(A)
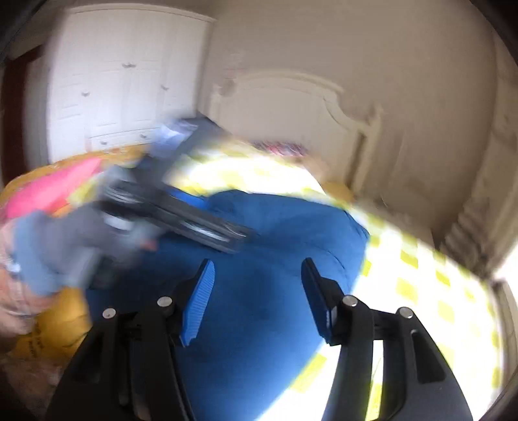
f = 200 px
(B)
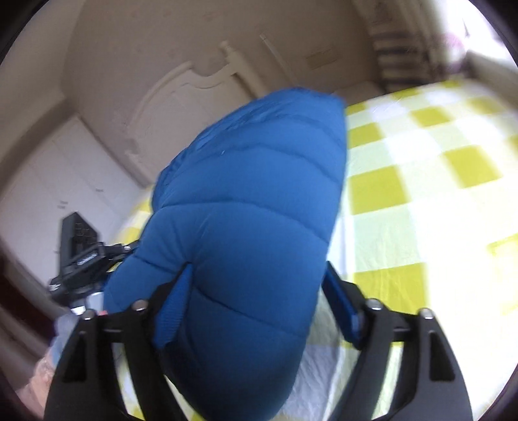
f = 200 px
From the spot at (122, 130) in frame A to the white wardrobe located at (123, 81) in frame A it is fifty-seven centimetres.
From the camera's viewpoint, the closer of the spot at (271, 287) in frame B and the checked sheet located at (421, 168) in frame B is the spot at (271, 287) in frame B.
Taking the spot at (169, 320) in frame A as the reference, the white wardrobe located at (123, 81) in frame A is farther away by one hundred thirty-five centimetres.
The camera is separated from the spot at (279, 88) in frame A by one hundred twenty-three centimetres.
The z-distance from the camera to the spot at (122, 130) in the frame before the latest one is one hundred sixty-nine centimetres.
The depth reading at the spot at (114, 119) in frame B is one hundred thirty-four centimetres.
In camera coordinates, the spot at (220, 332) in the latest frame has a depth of eight centimetres.
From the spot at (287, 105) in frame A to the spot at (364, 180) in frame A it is seventy-three centimetres.
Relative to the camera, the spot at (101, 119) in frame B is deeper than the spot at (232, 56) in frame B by fifty-seven centimetres.
